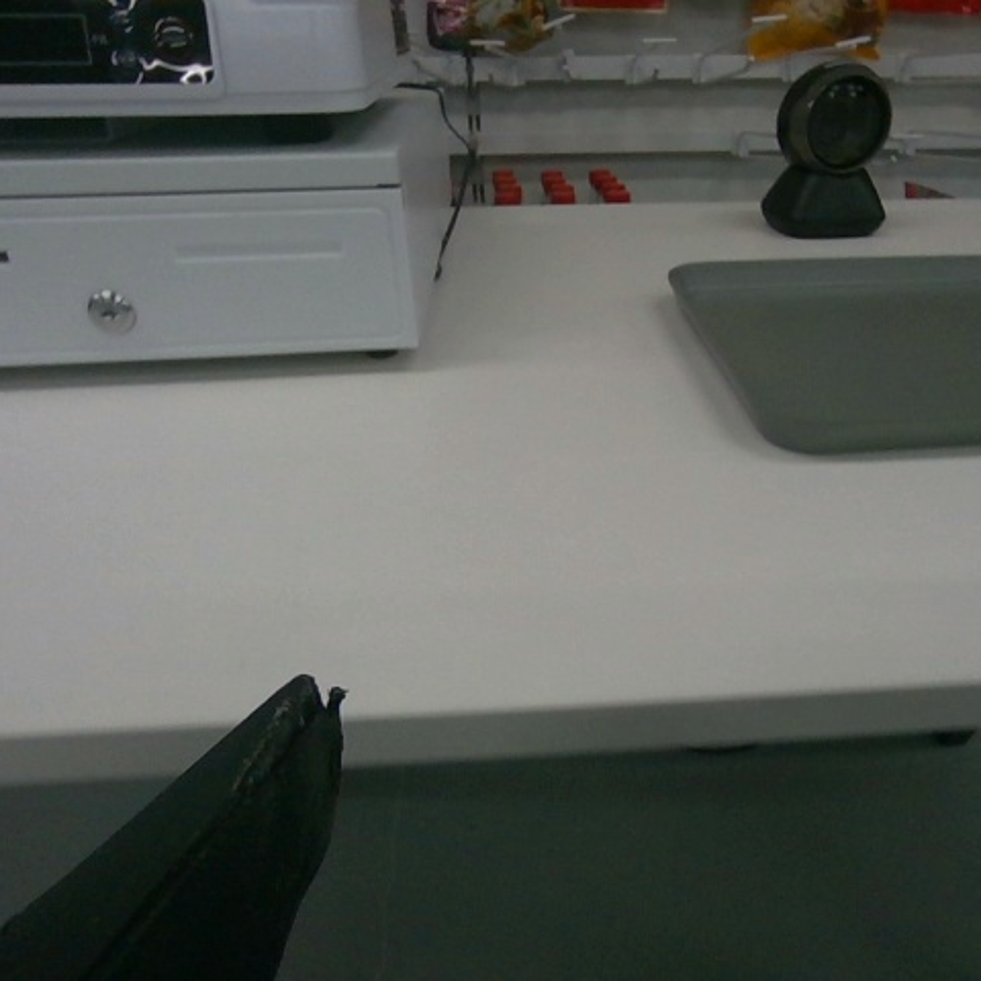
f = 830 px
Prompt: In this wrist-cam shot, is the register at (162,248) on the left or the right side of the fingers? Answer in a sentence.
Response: Relative to the gripper, the register at (162,248) is on the left.

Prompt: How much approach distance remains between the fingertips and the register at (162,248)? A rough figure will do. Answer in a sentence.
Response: Looking down the gripper's axis, the fingertips are behind the register at (162,248) by 35 cm.

